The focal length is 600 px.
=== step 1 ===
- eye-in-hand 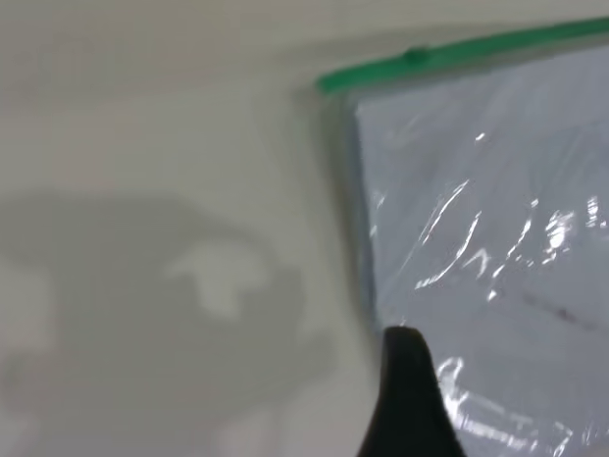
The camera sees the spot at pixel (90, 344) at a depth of 11 inches.
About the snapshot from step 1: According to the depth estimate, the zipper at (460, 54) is 13 inches from the camera.
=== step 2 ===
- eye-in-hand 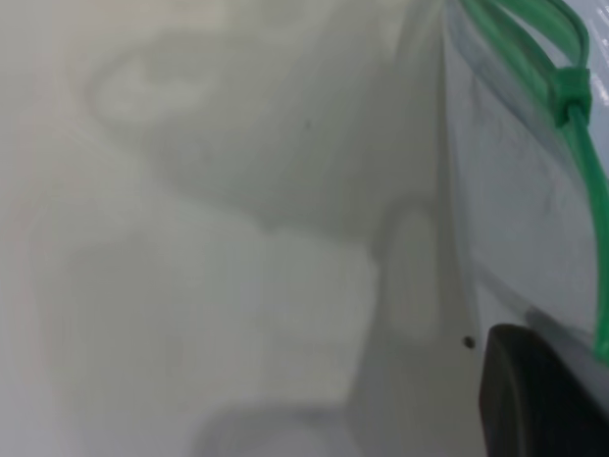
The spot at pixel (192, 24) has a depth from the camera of 11 inches.
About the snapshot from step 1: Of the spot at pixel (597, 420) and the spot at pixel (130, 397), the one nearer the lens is the spot at pixel (130, 397).
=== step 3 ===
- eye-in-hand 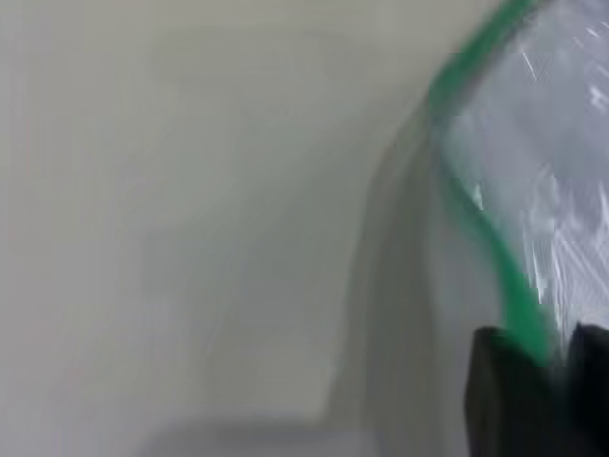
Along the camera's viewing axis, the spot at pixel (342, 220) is 11 inches out.
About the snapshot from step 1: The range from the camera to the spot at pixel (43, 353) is 11 inches.
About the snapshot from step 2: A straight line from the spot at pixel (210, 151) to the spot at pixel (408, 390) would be 5 inches long.
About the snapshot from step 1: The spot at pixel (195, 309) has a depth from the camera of 11 inches.
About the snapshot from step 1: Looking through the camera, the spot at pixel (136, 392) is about 11 inches away.
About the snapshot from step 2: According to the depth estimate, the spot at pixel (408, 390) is 9 inches from the camera.
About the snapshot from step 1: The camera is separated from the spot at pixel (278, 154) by 12 inches.
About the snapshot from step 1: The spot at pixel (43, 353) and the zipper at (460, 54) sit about 10 inches from each other.
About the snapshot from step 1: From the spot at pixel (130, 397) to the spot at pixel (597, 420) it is 10 inches.
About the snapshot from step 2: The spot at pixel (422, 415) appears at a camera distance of 9 inches.
